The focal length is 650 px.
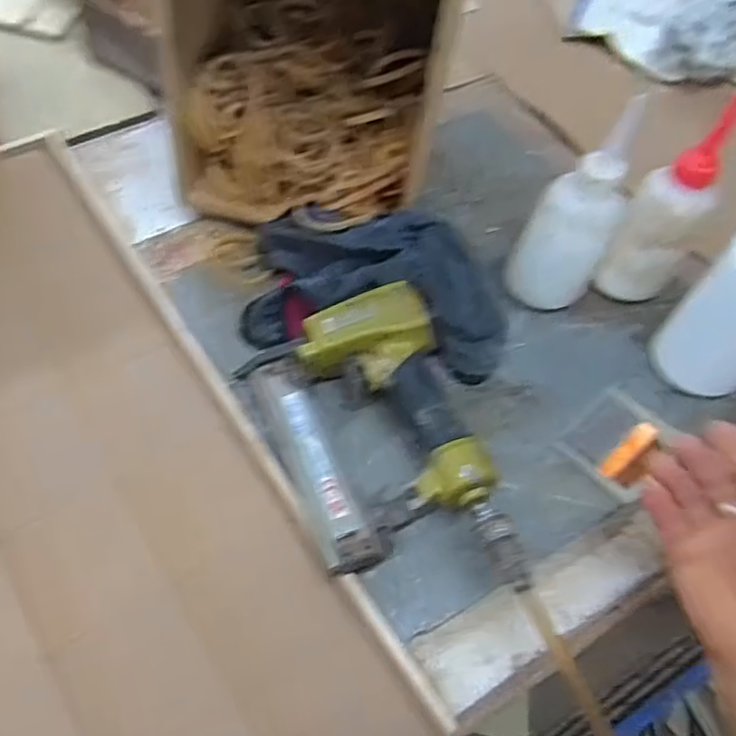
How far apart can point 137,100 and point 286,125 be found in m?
0.210

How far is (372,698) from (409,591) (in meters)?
0.073

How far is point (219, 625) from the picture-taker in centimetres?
37.3

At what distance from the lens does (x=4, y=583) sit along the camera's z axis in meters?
0.371

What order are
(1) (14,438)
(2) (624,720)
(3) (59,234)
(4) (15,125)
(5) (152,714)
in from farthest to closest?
(2) (624,720), (4) (15,125), (3) (59,234), (1) (14,438), (5) (152,714)

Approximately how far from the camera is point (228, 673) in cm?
36.0

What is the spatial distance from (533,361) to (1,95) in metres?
0.553

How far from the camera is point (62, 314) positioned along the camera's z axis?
484mm

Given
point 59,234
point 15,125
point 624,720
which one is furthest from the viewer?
point 624,720

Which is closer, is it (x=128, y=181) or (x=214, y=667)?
(x=214, y=667)

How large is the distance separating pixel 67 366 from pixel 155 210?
19.1 cm

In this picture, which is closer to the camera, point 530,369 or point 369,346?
point 369,346

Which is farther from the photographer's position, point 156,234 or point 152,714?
point 156,234

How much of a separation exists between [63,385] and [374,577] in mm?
260

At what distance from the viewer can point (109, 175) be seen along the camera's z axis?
60.9 centimetres

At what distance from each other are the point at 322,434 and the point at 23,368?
22.7cm

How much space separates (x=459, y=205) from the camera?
0.631 m

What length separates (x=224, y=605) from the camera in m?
0.379

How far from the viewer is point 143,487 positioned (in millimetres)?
415

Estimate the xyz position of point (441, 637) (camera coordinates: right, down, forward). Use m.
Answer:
(0.046, 0.179, 0.414)

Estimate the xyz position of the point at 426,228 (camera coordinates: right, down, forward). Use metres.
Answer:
(0.038, -0.098, 0.522)

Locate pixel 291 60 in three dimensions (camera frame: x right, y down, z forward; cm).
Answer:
(-7.0, -24.3, 57.0)

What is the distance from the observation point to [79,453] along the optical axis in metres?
0.423
